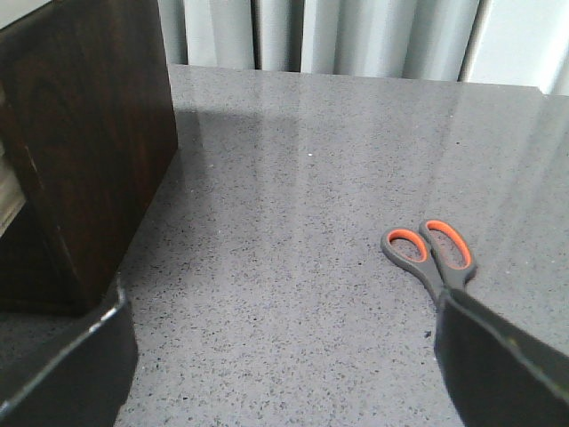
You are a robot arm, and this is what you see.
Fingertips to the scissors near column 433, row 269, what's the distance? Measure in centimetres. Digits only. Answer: 28.3
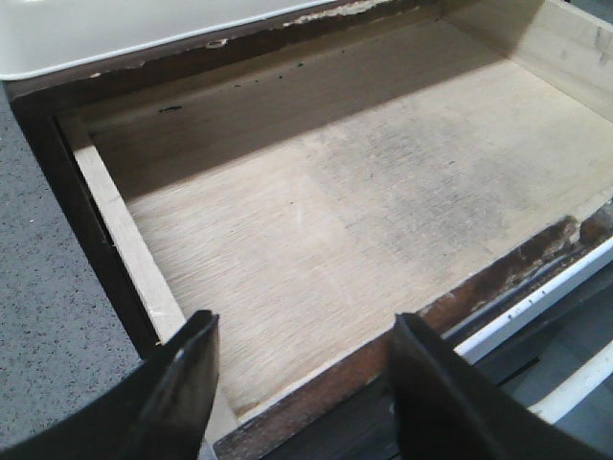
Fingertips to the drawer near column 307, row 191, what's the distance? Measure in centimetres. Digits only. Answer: 16.0
